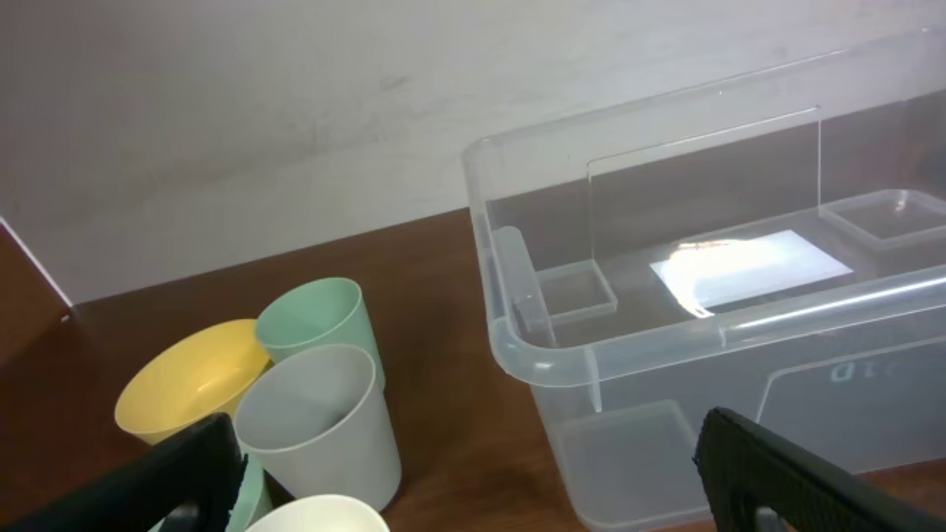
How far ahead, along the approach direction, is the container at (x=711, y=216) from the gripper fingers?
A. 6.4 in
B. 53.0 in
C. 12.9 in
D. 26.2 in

C

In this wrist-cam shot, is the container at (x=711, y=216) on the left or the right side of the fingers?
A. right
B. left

A

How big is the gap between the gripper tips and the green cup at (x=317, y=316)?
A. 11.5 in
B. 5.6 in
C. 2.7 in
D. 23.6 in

A

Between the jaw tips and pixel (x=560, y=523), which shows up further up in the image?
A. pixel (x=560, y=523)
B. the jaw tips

B

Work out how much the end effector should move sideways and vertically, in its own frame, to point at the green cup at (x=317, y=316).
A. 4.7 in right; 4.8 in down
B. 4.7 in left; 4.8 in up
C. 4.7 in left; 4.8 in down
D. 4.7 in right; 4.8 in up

C

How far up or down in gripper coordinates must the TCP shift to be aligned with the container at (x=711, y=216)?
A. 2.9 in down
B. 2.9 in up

A

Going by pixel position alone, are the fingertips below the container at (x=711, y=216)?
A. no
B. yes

B

